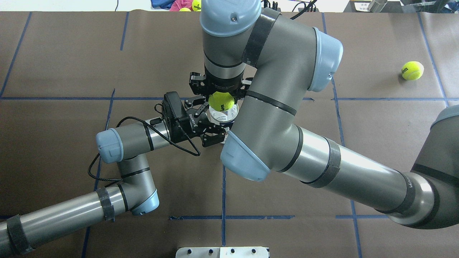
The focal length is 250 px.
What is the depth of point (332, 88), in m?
0.917
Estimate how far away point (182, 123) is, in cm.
60.1
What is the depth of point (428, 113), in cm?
88.8
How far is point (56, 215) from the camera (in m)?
0.541
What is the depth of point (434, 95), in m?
0.907
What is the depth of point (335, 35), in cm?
99.6
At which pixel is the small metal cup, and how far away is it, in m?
(374, 5), 1.077 m
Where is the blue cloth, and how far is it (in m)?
(165, 4), 1.173 m
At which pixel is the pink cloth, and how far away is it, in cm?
(177, 5), 115.5 cm
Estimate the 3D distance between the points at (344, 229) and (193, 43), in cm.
83.3
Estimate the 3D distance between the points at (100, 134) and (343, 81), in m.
0.820
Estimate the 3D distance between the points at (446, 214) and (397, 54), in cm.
76.5
